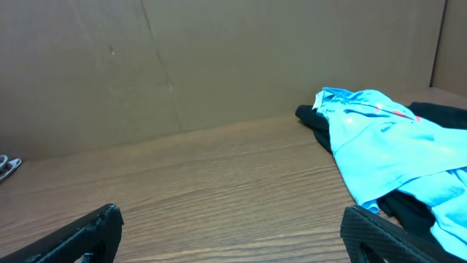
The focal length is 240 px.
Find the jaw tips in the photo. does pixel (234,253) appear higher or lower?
lower

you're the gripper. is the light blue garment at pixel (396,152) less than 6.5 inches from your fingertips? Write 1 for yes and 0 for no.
0

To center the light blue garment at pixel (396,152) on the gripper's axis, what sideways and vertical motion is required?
right: 9.2 inches and down: 3.8 inches

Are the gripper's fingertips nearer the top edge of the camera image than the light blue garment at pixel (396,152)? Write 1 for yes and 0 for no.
0

